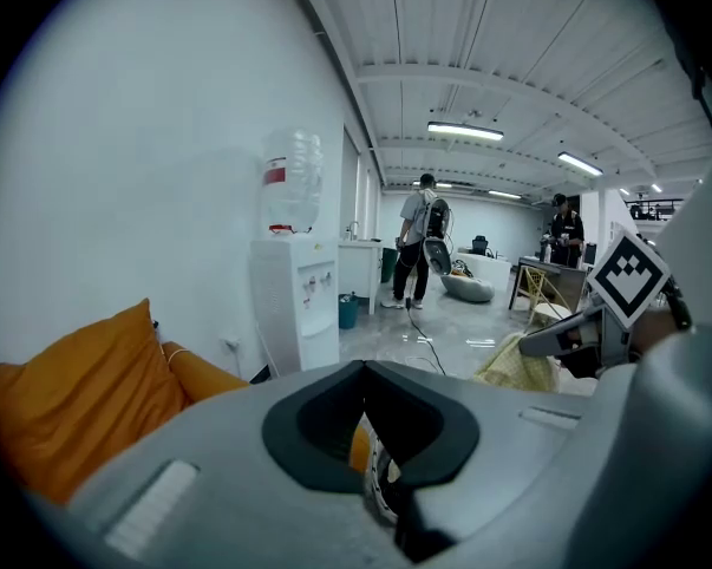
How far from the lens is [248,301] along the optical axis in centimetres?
82.7

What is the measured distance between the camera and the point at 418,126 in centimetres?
237.7

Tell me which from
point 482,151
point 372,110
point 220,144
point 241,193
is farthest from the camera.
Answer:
point 482,151

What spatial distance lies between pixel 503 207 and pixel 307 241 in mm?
5785

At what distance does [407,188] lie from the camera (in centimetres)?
433.4

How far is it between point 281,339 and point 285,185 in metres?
0.650

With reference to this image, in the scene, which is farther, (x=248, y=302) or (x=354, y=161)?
(x=354, y=161)

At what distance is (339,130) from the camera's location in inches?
63.21

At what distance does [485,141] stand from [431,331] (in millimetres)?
3681

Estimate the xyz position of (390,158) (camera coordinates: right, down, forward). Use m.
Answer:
(0.834, -3.087, 3.736)

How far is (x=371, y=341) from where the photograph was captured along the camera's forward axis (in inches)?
58.21

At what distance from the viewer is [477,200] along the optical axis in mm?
4094

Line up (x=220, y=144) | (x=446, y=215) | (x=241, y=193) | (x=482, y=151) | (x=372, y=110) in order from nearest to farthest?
(x=220, y=144) < (x=241, y=193) < (x=446, y=215) < (x=372, y=110) < (x=482, y=151)

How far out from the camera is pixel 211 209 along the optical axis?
556 millimetres

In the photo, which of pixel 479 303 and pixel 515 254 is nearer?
pixel 479 303

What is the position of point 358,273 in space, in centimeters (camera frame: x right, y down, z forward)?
(2.5, -12.0, 190.1)

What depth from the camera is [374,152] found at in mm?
3336

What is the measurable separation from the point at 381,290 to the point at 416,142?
3.056 m

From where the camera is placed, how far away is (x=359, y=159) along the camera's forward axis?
10.183ft

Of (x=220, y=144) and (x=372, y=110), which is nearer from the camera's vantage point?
(x=220, y=144)

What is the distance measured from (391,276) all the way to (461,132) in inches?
106.64

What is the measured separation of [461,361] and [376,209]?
14.272ft

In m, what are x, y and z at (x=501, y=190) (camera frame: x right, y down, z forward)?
(4.086, -2.594, 3.751)
